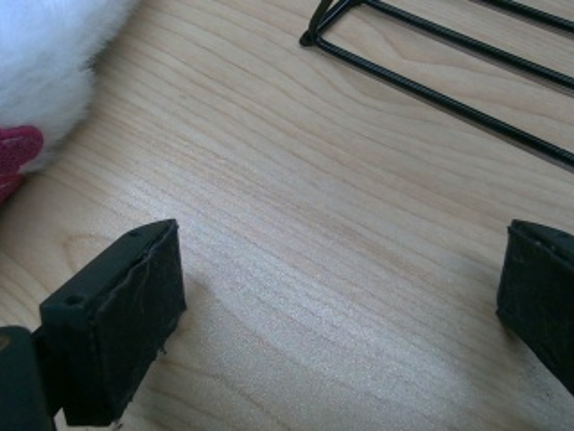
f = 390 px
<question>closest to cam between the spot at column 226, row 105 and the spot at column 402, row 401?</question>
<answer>spot at column 402, row 401</answer>
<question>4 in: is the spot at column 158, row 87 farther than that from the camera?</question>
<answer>Yes</answer>
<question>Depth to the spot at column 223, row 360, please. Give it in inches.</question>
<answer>3.7</answer>
